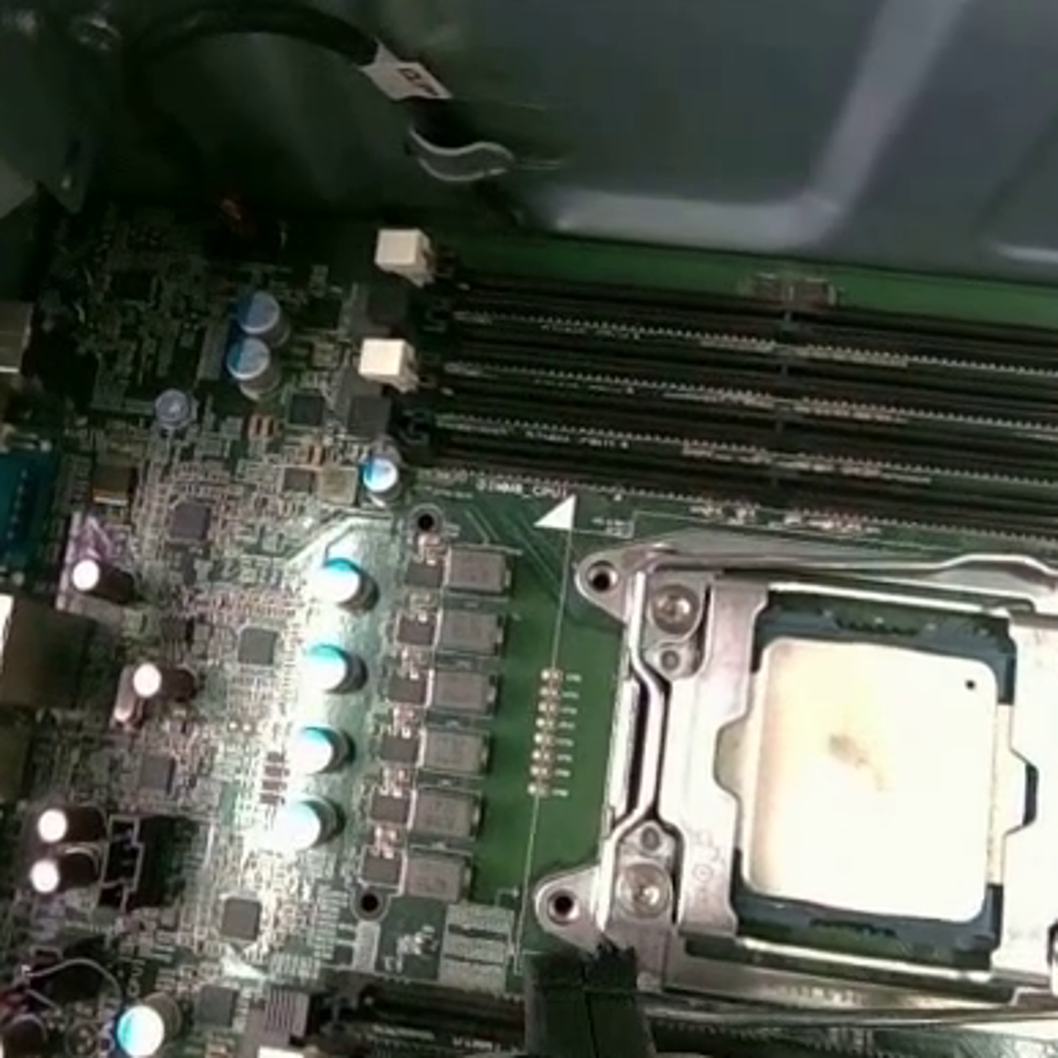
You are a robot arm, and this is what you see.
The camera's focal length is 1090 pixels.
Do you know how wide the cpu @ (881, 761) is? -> About 4.3 cm, judging by the image.
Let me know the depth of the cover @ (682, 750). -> Roughly 17.8 cm from the viewpoint.
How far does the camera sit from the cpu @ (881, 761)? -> About 17.3 cm from the camera.
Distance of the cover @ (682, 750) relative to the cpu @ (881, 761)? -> Looks like 3.2 cm.
